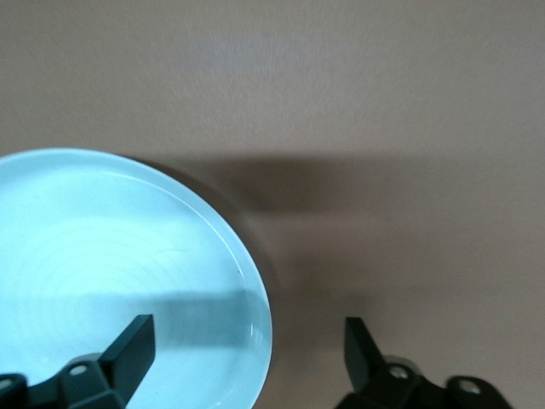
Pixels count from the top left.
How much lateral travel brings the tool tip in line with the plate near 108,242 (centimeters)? Laterally, the plate near 108,242 lies away from the gripper tips by 7.3 cm to the left.
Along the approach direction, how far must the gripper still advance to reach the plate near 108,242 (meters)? The approach depth from the fingertips to the plate near 108,242 is about 0.008 m.
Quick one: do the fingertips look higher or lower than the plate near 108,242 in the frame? In the frame, the fingertips appear lower than the plate near 108,242.
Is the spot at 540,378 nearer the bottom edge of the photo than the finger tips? Yes.
